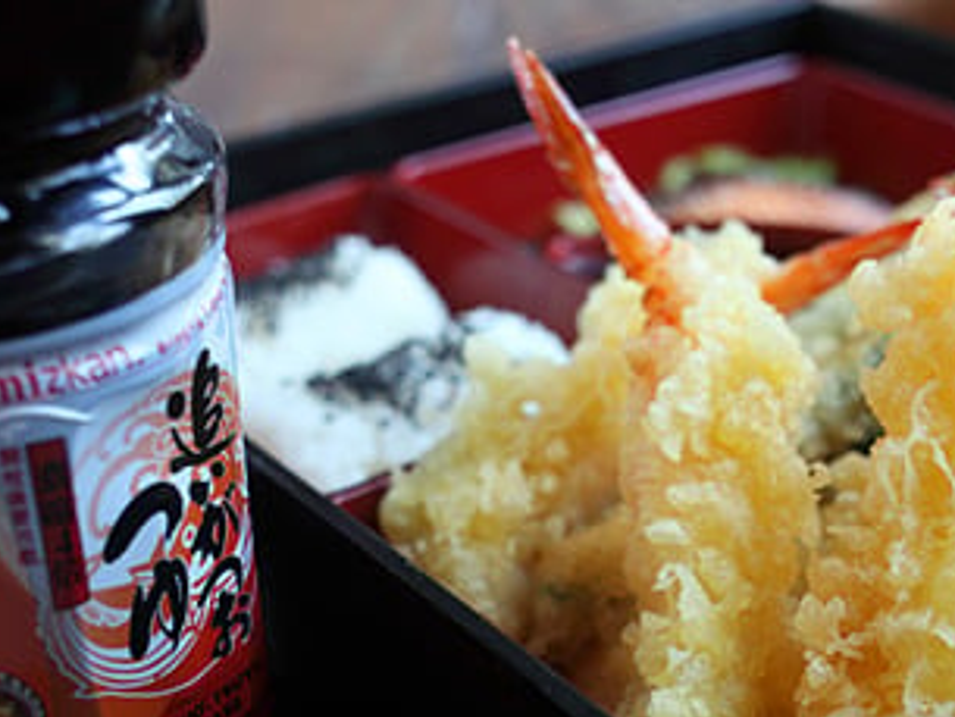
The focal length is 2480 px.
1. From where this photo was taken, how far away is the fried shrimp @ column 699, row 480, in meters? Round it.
0.41
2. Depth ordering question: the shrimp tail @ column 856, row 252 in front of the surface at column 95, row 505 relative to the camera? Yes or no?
No.
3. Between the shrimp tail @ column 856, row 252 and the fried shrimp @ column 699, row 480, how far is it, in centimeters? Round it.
7
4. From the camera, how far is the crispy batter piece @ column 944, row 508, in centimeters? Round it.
39
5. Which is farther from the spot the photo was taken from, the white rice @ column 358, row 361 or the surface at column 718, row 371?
white rice @ column 358, row 361
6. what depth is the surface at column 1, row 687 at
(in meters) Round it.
0.38
